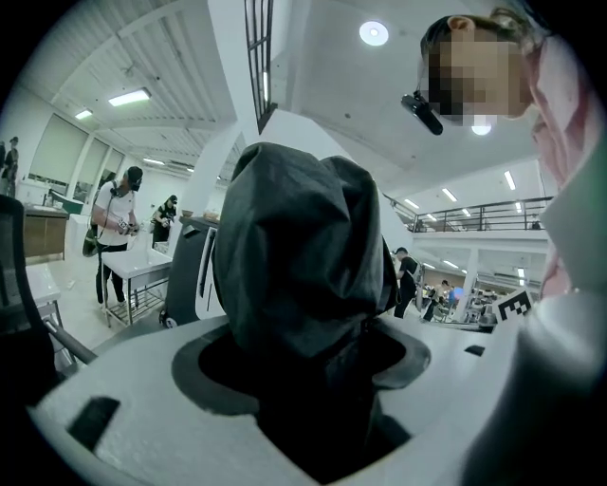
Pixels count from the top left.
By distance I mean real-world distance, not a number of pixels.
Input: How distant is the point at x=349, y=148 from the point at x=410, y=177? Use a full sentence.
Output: The Euclidean distance from the point at x=410, y=177 to the point at x=349, y=148 measures 3.11 metres.
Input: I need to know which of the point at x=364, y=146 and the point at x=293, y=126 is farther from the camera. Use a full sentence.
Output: Between the point at x=293, y=126 and the point at x=364, y=146, the one that lies farther from the camera is the point at x=364, y=146.
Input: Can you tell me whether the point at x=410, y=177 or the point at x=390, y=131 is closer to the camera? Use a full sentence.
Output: Of the point at x=410, y=177 and the point at x=390, y=131, the shallower in depth is the point at x=390, y=131.
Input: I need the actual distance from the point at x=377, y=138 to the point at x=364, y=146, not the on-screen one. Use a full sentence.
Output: The distance separating the point at x=377, y=138 and the point at x=364, y=146 is roughly 0.77 metres.
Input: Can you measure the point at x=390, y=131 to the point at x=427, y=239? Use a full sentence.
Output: Going straight from the point at x=390, y=131 to the point at x=427, y=239 covers 3.98 metres.
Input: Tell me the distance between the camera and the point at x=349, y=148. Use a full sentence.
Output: The camera sees the point at x=349, y=148 at a depth of 5.51 metres.
